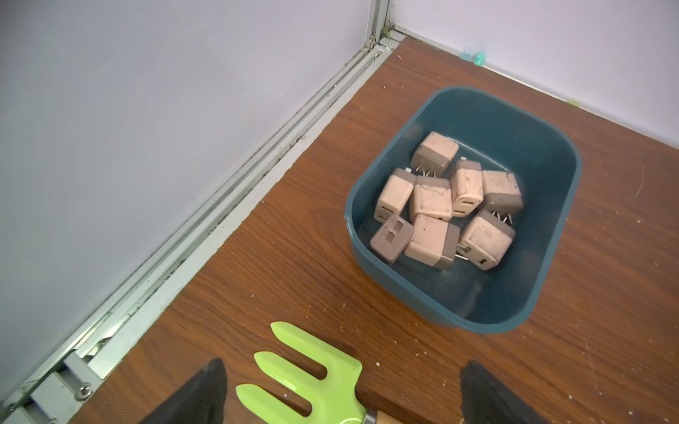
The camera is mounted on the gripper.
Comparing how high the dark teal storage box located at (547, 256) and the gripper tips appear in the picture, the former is higher.
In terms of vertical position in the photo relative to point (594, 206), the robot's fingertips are further down.
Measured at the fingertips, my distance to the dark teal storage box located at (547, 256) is 19.6 cm.
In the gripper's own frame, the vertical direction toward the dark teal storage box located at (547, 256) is down.
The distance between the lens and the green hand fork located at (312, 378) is 19.6 cm.
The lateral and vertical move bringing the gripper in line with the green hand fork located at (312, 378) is 2.2 cm to the left and 10.9 cm down.
